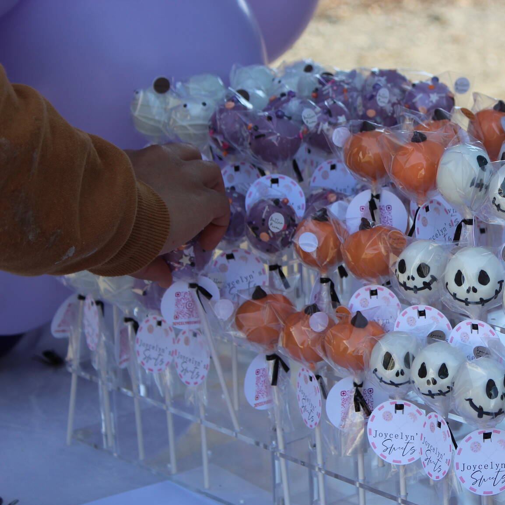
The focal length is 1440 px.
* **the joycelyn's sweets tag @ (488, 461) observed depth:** 91.9 centimetres
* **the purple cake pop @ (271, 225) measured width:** 3.8 centimetres
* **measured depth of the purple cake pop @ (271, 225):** 110.4 centimetres
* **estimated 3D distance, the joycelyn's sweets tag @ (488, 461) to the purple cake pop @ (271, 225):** 29.3 centimetres
